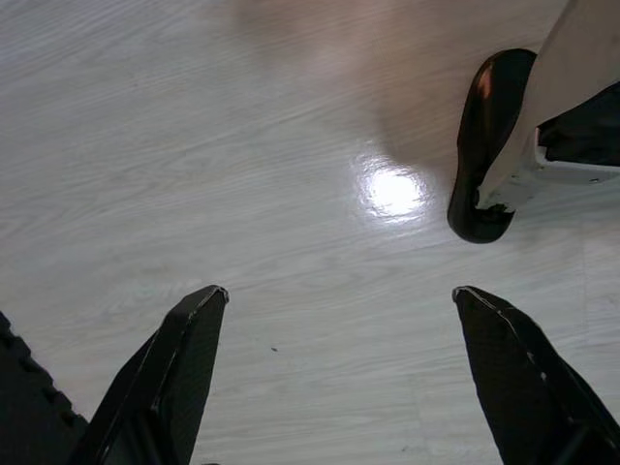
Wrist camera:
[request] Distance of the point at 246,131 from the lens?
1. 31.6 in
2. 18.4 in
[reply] 2.
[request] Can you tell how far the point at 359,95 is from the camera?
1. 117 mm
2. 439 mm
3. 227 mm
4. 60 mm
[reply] 2.
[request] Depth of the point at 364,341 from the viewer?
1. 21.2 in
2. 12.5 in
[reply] 1.
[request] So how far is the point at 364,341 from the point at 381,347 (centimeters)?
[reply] 2.4 cm
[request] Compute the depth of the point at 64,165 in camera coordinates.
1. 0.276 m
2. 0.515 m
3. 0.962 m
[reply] 2.
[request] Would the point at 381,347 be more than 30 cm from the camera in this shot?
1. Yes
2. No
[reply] 1.
